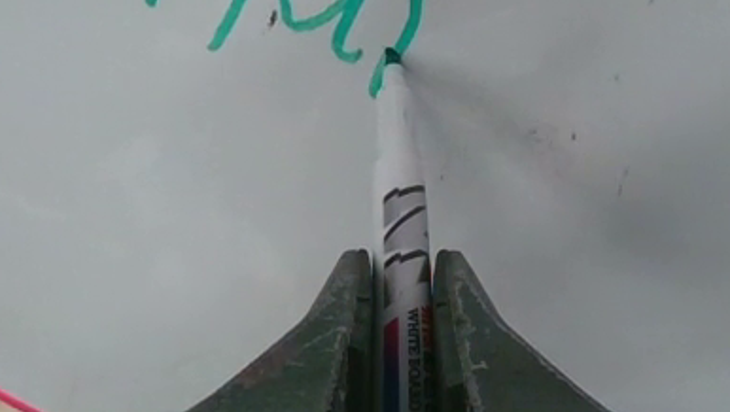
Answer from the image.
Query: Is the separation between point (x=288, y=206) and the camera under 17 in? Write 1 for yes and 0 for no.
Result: 1
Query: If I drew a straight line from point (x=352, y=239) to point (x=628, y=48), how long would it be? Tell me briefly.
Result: Somewhere around 3.6 in.
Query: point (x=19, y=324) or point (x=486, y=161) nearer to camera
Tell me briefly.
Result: It's point (x=486, y=161).
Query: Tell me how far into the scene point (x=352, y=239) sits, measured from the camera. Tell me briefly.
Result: Estimated at 8.7 in.
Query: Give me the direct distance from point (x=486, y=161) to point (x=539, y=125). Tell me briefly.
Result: They're about 0.7 in apart.
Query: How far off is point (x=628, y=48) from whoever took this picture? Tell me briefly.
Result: 6.3 in.
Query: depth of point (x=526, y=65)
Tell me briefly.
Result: About 6.8 in from the camera.
